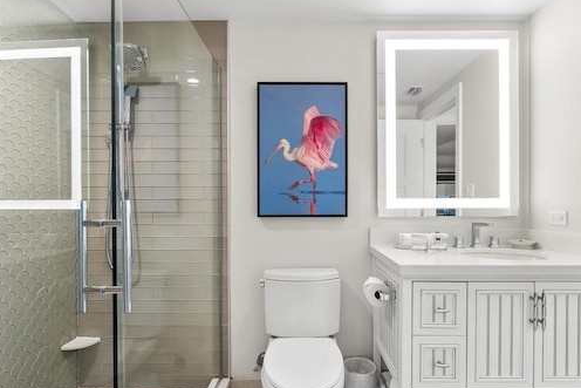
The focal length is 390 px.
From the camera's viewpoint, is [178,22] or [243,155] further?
[243,155]

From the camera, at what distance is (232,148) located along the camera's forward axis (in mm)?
2332

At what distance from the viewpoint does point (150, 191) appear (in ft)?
4.73

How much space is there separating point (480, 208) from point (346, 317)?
1.02 meters

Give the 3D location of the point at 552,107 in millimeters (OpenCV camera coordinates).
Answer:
(1381, -456, 2016)

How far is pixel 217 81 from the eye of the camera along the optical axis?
222 centimetres

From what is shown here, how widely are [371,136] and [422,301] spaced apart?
3.51 ft

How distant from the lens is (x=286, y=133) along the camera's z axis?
2302 millimetres

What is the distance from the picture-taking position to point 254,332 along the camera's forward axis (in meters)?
2.33

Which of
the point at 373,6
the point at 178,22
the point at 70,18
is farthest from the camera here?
the point at 373,6

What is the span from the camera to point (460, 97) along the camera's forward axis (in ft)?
7.45

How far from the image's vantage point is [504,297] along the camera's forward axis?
157 cm

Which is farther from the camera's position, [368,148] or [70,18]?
[368,148]

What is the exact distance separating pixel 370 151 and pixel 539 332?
4.06ft

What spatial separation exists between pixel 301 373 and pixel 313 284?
557 mm

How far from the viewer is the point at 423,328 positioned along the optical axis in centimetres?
158

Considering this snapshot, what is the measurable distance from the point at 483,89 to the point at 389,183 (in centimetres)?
78

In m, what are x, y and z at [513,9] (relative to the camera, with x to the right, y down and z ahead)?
(1.26, -1.04, 2.18)

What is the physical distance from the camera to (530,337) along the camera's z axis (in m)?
1.55

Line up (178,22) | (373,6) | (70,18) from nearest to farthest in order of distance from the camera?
(70,18) < (178,22) < (373,6)

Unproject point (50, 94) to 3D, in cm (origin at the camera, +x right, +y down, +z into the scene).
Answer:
(-64, -27, 110)

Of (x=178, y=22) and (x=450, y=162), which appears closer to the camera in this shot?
(x=178, y=22)

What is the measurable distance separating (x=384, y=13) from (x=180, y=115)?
4.35 ft
